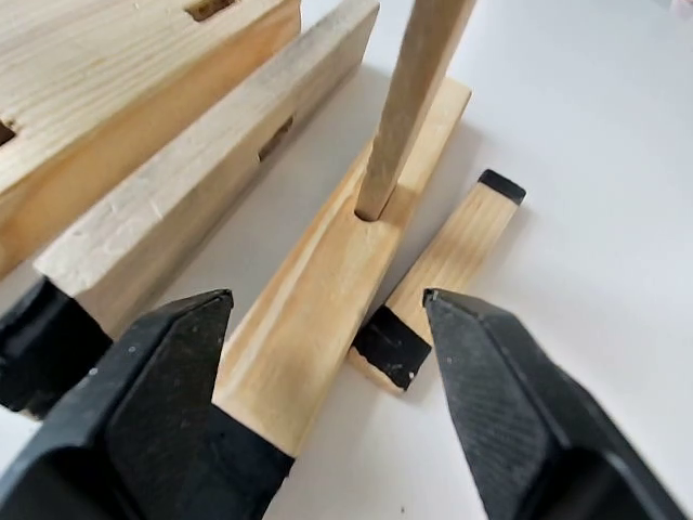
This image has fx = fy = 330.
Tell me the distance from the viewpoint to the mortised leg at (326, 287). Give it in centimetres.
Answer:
11.9 centimetres
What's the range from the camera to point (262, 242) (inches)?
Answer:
5.5 inches
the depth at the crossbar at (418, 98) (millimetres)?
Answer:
89 millimetres
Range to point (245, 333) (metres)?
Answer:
0.108 metres
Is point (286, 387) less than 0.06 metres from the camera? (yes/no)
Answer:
No
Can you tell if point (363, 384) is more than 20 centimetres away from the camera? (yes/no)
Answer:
No
